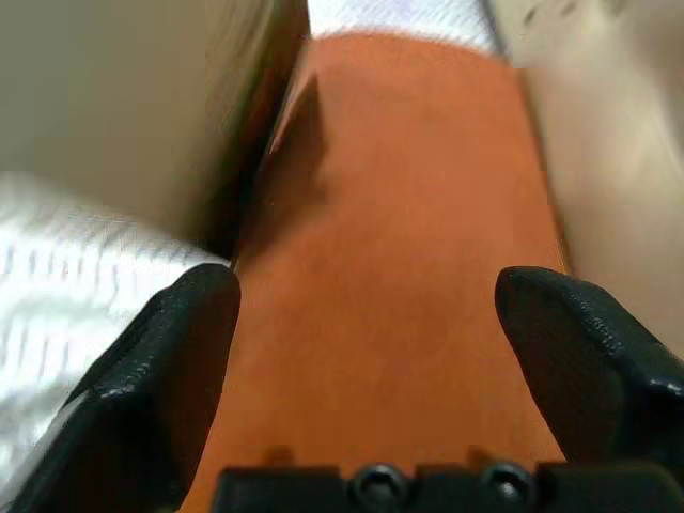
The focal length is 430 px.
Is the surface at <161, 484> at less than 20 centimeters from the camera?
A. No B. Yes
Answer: B.
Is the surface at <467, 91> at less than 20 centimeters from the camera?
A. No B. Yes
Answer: A.
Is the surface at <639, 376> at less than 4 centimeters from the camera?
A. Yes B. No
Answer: B.
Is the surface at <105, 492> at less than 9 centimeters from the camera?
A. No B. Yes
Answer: B.
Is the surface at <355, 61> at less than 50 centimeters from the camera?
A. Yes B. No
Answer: A.
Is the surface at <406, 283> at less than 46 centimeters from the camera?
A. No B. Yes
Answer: B.
